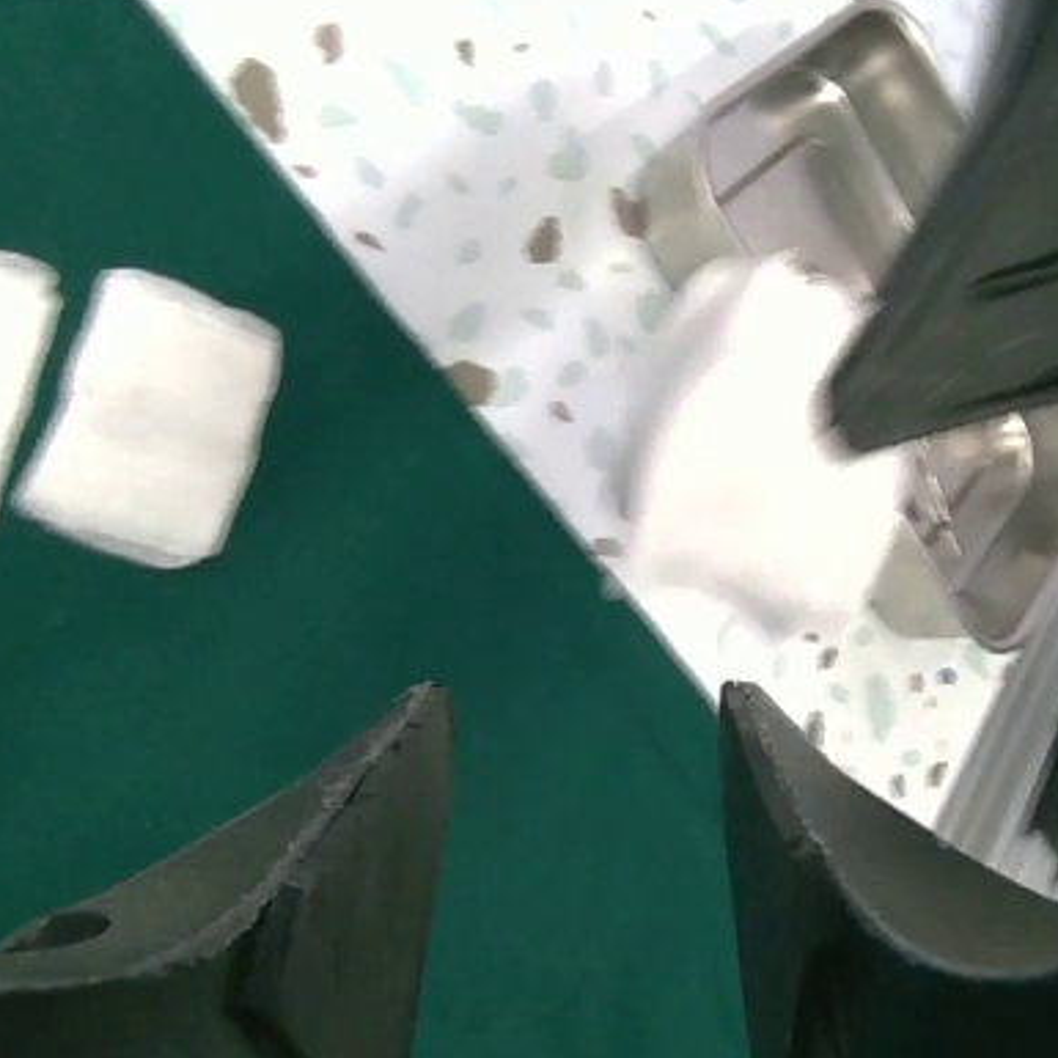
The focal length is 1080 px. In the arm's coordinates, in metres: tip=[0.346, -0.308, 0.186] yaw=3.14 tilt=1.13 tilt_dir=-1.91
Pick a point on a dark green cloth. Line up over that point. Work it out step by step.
Dark green cloth: pixel (9, 715)
Going straight down, the gripper lands at: (245, 704)
Offset right in the image ≈ -0.055 m
Offset up in the image ≈ -0.003 m
Image right, in the arm's axes = (cos(yaw), sin(yaw)) = (cos(3.14), sin(3.14)) = (-1.000, 0.002)
Image up, in the arm's axes = (-sin(yaw), cos(yaw)) = (-0.002, -1.000)
Move = offset right × image right + offset up × image up = -0.055 × (-1.000, 0.002) + (-0.003) × (-0.002, -1.000) = (0.055, 0.003) m
Goal = tip + move = (0.346, -0.308) + (0.055, 0.003) = (0.401, -0.305) m
Length of the move = √(0.055² + 0.003²) = 0.055 m
Lined up before moving (within 0.02 m)? 0.055 ≥ 0.02, so no
